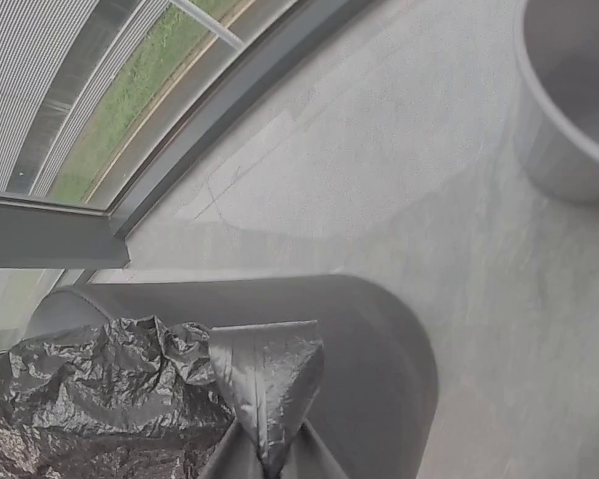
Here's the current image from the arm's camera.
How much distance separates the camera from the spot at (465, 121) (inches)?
Close to 18.0in.

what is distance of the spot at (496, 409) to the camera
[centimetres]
Maybe 40.5cm.

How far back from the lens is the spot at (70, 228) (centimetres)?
The camera is 71.5cm from the spot at (70, 228).

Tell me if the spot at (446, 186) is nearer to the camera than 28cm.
No

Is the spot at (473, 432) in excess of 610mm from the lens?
No

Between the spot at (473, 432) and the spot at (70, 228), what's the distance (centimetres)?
Straight line: 97.9cm.

